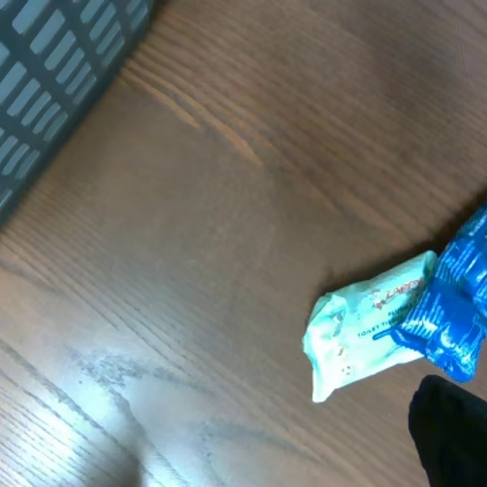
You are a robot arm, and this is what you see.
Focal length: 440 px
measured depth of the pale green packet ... 13.1 inches
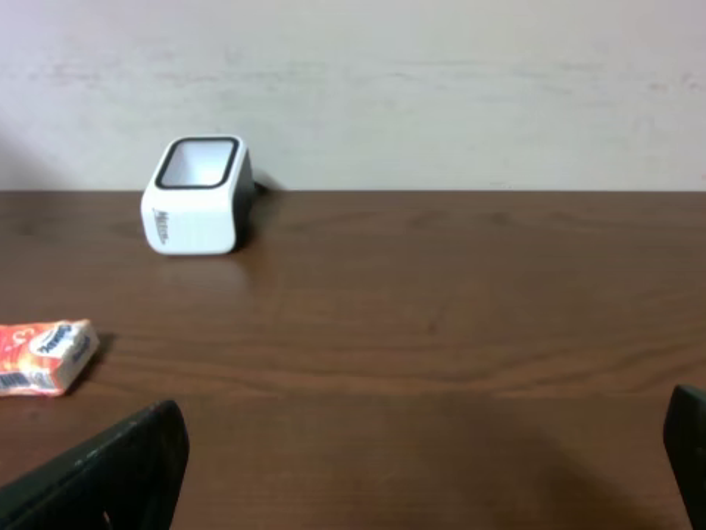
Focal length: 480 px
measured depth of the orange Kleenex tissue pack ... 12.1 inches
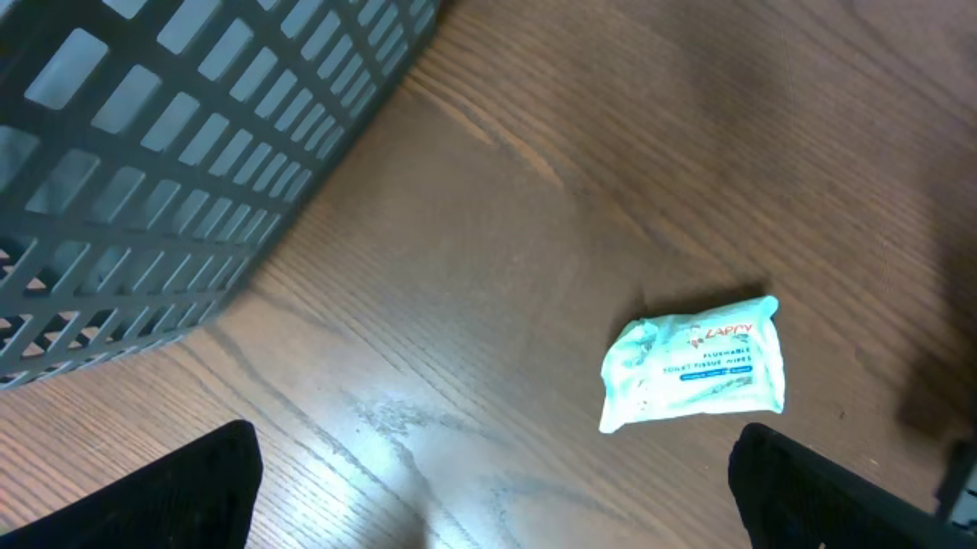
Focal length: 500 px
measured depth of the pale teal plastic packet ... 13.3 inches
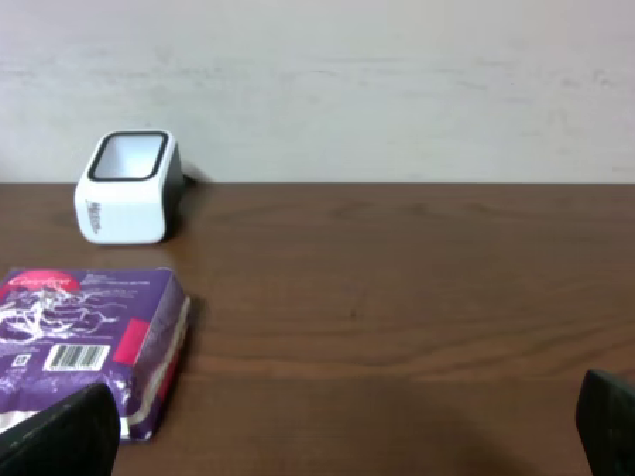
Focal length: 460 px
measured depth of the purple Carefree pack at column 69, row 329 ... 10.7 inches
